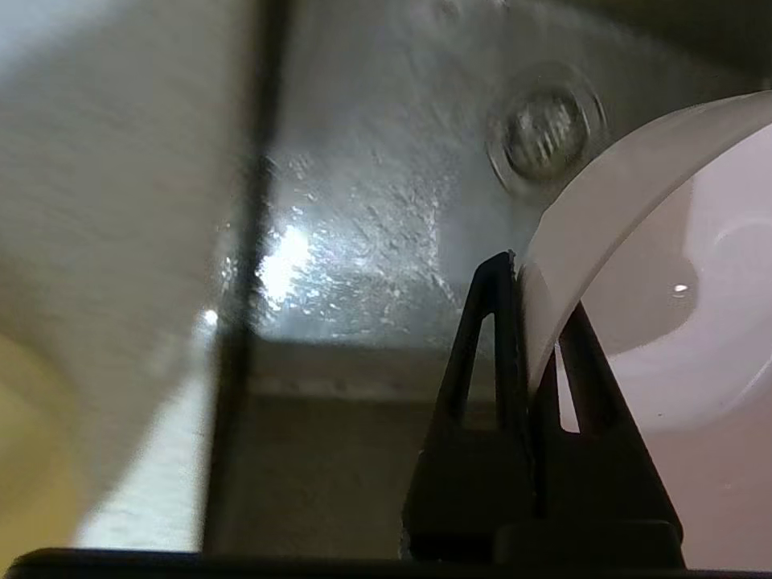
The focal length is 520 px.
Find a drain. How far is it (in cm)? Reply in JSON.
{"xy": [545, 139], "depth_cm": 48.8}
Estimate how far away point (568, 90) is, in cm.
47.9
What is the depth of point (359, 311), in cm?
47.9
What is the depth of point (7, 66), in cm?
23.0
